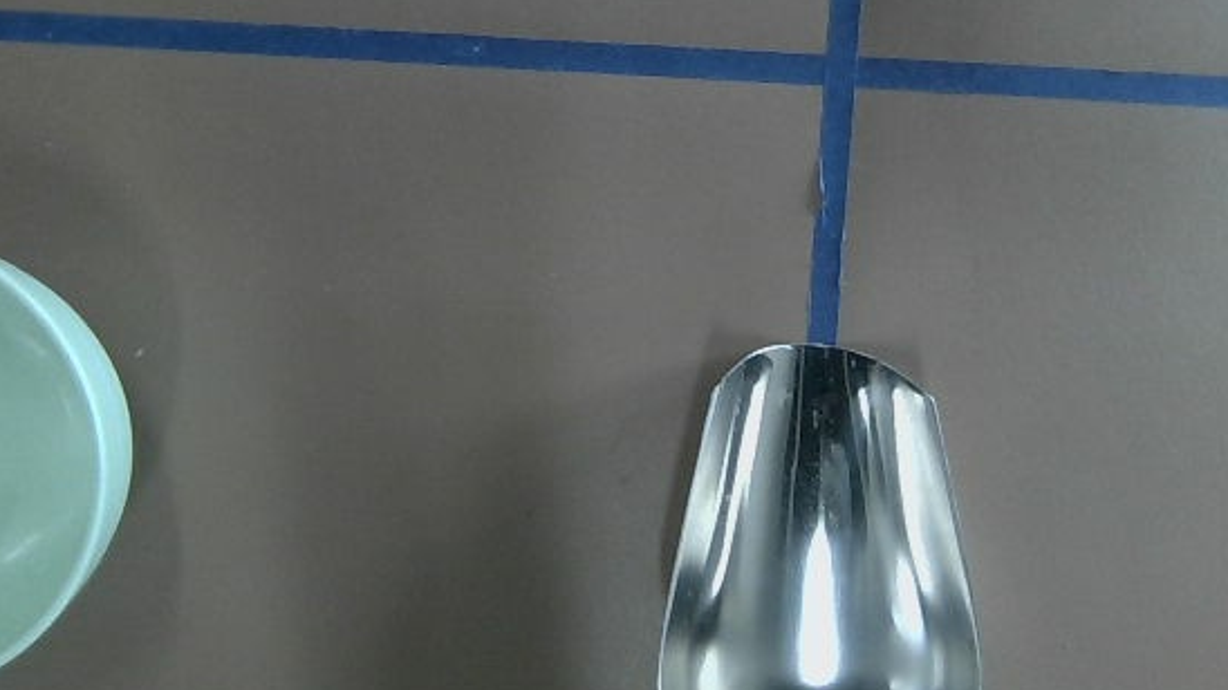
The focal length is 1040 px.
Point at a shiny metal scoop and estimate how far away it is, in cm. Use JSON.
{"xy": [823, 623], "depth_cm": 31.7}
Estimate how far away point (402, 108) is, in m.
0.335
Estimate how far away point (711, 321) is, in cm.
33.7
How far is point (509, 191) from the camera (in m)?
0.336
